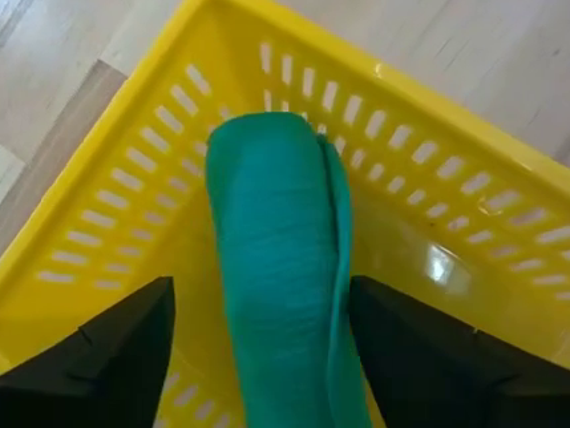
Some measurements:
With the gripper at the image centre, which of its sides is more likely to bump the basket at (64,266), left or right?
Answer:
left
Which way must the camera pan, right or left, for the basket at (64,266) to leave the frame without ever passing the middle?
Answer:
right
